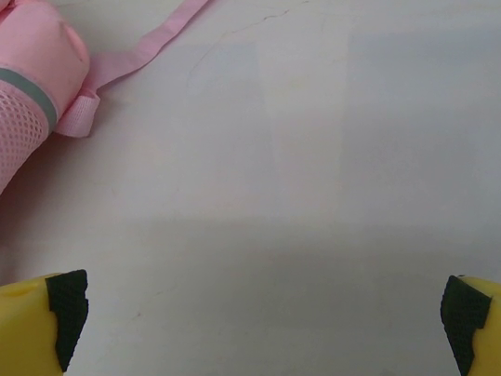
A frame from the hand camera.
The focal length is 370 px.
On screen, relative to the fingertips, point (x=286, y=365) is lower.
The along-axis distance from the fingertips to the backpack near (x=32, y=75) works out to 0.126 meters.
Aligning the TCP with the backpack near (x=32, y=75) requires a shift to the left.
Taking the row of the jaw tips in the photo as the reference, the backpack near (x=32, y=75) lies above it.
